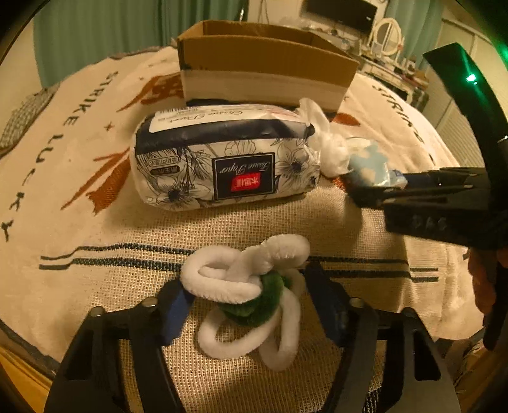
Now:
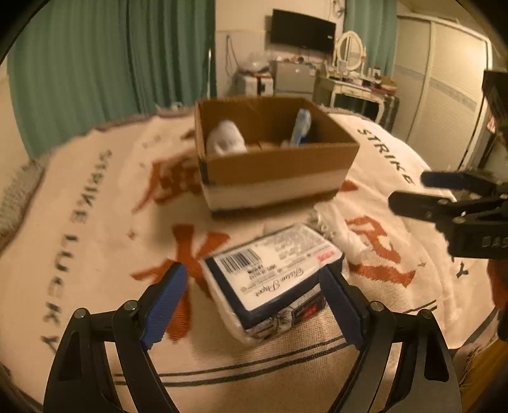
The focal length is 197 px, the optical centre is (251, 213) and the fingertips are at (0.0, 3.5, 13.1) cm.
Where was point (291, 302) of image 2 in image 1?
[212, 142]
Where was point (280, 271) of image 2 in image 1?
[214, 110]
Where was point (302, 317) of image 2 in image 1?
[234, 186]
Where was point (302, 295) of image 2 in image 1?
[232, 141]
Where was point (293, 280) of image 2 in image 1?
[224, 116]
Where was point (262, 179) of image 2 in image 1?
[240, 68]
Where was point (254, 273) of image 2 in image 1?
[184, 112]
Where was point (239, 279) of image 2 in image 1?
[164, 115]
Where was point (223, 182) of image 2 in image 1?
[198, 66]
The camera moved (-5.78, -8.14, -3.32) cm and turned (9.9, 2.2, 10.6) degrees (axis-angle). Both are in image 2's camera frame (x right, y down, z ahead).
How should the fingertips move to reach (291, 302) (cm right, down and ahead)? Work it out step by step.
Match in image 1: (212, 142)
Lens distortion: too large to triangulate
Depth ≈ 13.2 cm
Right of the camera ≈ 2.9 cm
Down from the camera ≈ 6.5 cm
From the fingertips = (right, down, depth) - fingertips = (2.9, 6.5, 13.2) - (0.0, 3.5, 13.1) = (2.9, 3.0, 0.1) cm
Between the fingers? no
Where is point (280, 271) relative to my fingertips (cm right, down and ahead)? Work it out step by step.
Match in image 1: (214, 110)
Lens distortion: too large to triangulate
Depth ≈ 14.6 cm
Right of the camera = (x - centre x) * depth / focal length = (280 - 251) * 14.6 / 197 = 2.1 cm
Down from the camera = (y - centre y) * depth / focal length = (271 - 213) * 14.6 / 197 = 4.3 cm
From the fingertips = (right, down, depth) - fingertips = (2.1, 4.3, 14.6) - (0.0, 3.5, 13.1) = (2.1, 0.8, 1.5) cm
Between the fingers? maybe
